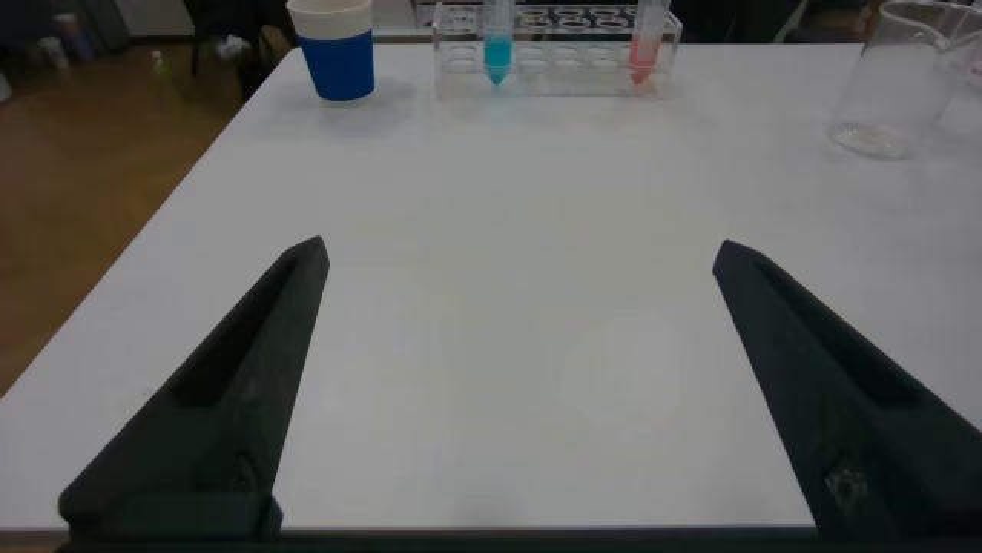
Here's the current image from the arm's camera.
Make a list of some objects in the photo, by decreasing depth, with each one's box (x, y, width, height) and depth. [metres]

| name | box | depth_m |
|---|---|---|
| clear test tube rack | [433, 3, 250, 95] | 0.514 |
| tube with red liquid | [628, 0, 43, 86] | 0.483 |
| tube with blue liquid | [483, 0, 29, 86] | 0.471 |
| blue paper cup | [287, 0, 87, 101] | 0.447 |
| glass beaker | [827, 0, 155, 158] | 0.379 |

